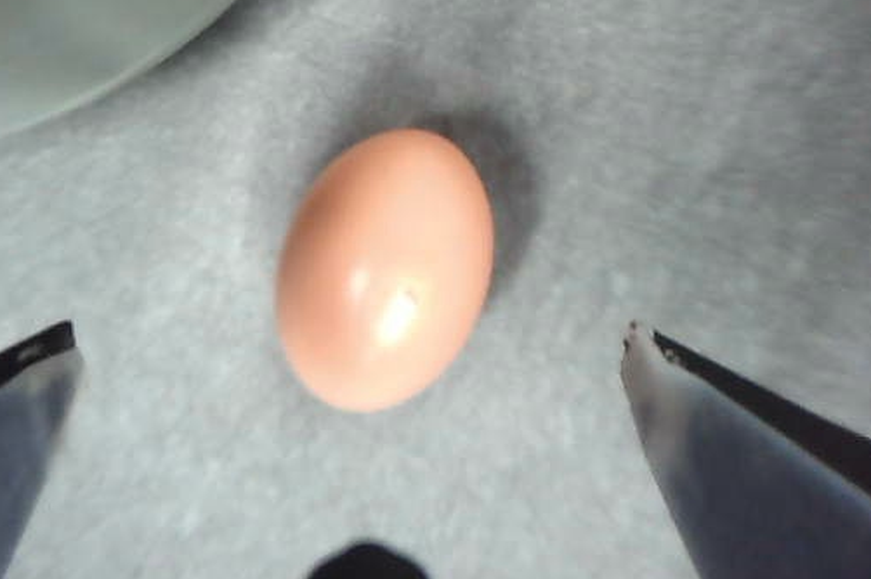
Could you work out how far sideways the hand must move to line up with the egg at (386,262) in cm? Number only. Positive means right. 0.6
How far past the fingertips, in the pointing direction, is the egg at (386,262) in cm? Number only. 1.9
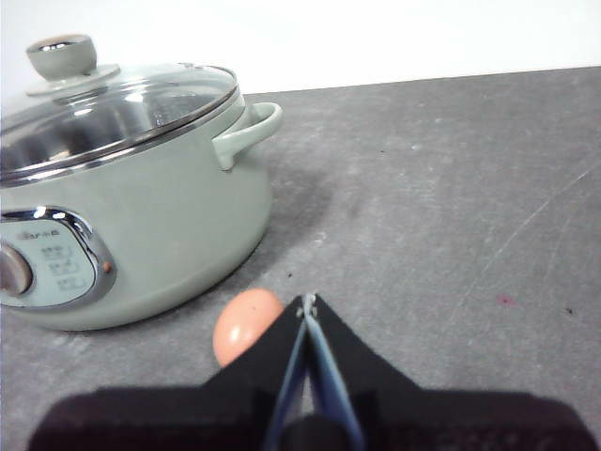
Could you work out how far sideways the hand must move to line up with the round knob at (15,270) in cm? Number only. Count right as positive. -18.0
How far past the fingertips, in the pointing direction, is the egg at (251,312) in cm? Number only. 11.0
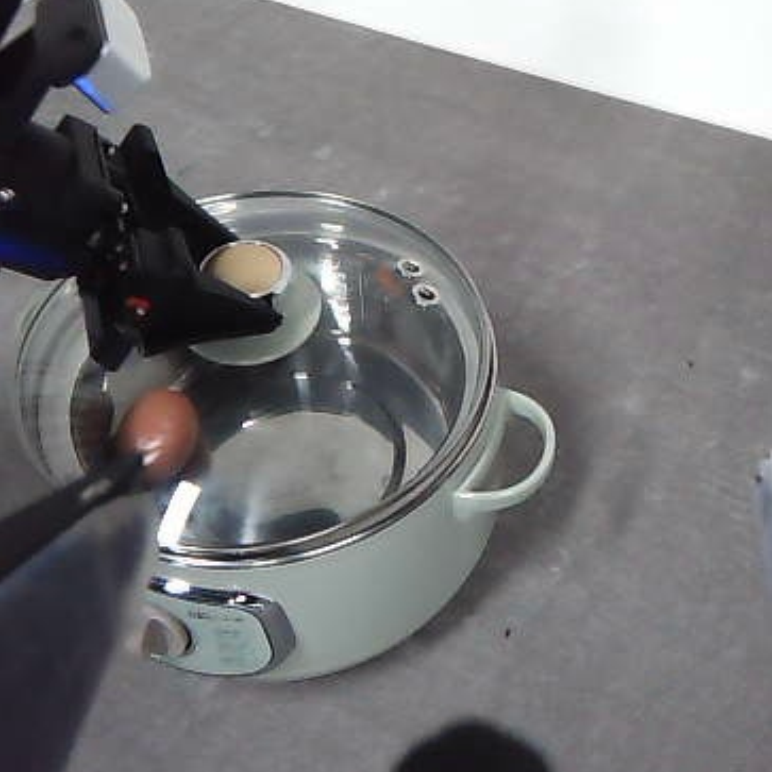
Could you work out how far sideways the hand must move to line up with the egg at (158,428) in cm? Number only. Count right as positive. -16.7
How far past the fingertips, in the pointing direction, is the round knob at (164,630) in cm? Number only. 24.1
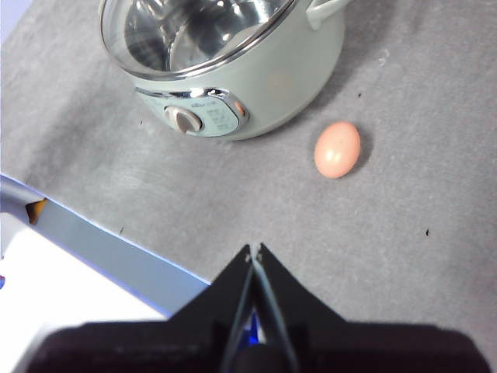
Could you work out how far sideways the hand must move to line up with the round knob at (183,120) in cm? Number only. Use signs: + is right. -7.1
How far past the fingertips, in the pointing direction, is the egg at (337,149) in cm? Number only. 21.0
